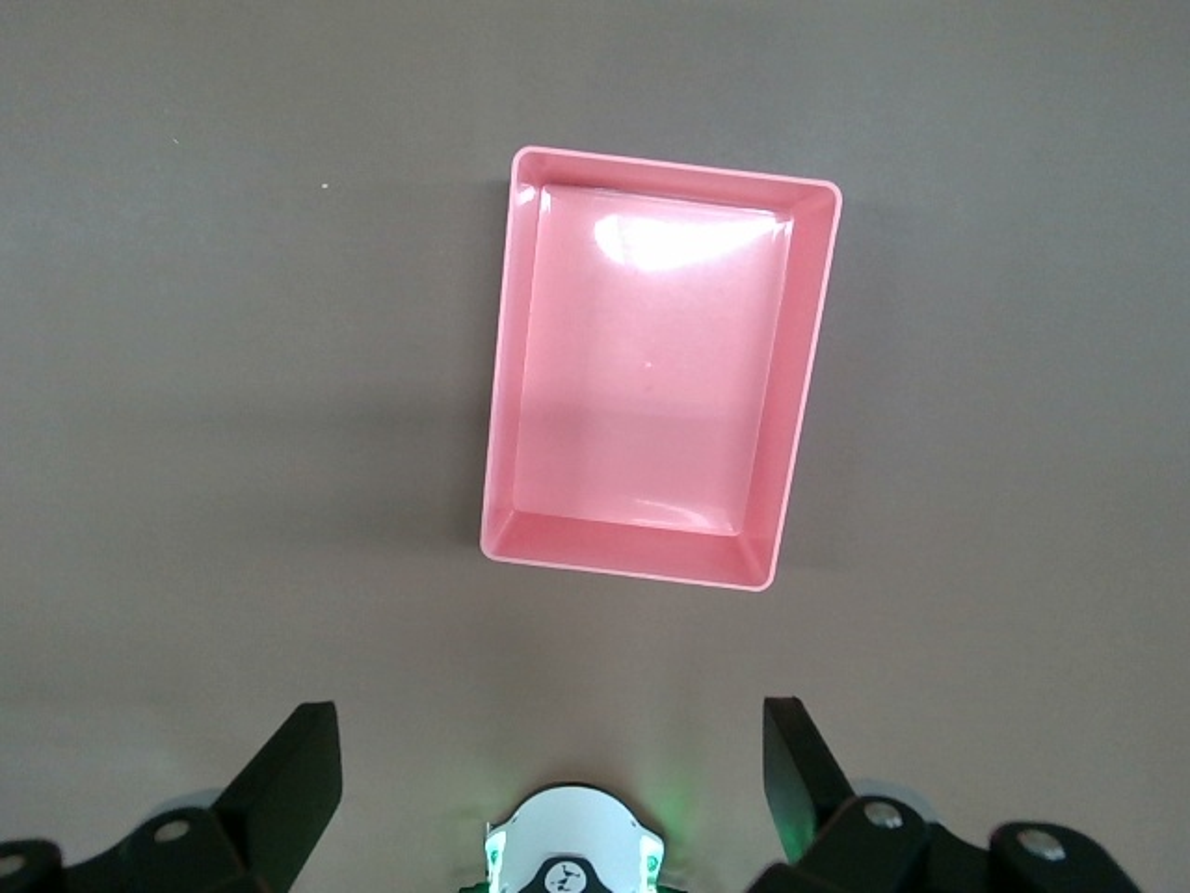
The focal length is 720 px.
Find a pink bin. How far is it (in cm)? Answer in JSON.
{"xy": [666, 283], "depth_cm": 62.9}
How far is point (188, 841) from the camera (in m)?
0.101
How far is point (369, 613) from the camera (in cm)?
71.1
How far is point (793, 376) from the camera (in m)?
0.579
